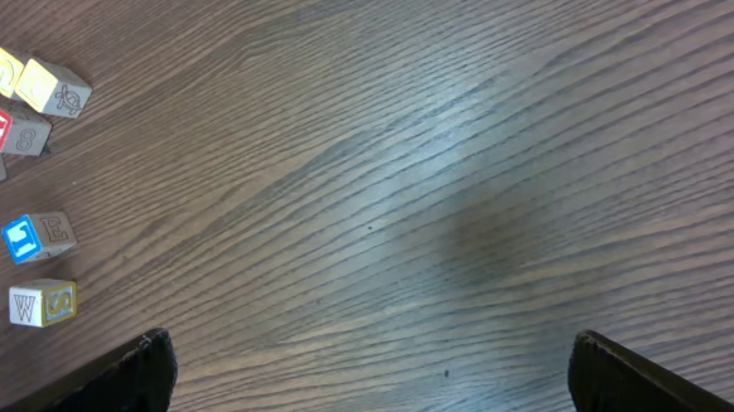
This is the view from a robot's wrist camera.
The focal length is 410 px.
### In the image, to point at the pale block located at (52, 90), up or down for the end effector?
Needs to go up.

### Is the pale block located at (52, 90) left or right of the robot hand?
Left, I think.

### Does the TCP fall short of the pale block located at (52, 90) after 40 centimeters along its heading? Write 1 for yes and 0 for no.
0

